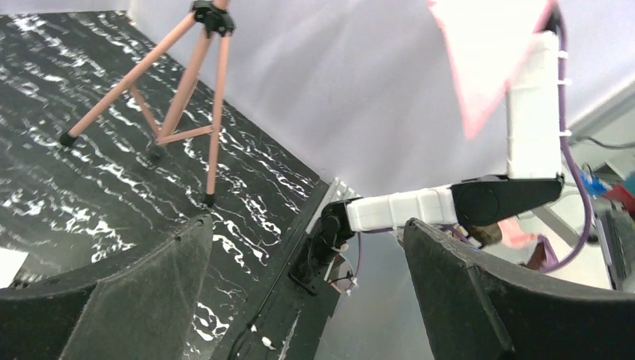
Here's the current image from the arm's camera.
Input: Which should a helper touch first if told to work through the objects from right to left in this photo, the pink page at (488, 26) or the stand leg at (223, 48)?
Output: the pink page
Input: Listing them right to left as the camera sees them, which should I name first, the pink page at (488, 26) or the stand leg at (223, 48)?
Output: the pink page
